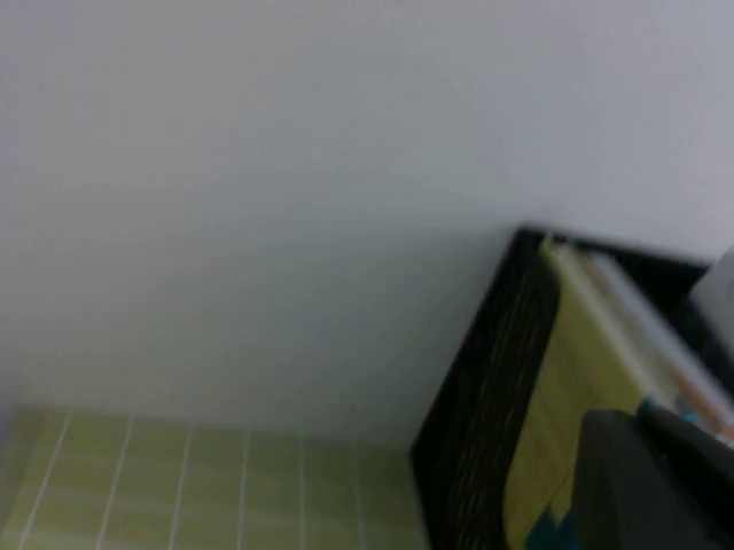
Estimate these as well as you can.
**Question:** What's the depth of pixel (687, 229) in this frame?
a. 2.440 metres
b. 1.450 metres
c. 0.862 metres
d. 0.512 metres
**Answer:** d. 0.512 metres

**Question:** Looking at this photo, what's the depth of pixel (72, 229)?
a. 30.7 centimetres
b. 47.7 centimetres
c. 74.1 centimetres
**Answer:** b. 47.7 centimetres

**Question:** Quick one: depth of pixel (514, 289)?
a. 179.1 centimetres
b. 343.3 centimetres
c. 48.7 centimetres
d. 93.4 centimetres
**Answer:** c. 48.7 centimetres

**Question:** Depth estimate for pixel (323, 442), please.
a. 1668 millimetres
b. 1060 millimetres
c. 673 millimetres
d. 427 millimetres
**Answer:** c. 673 millimetres

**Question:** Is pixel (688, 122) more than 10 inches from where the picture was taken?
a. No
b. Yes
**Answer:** b. Yes

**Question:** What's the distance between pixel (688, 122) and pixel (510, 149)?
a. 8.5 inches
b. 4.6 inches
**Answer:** b. 4.6 inches

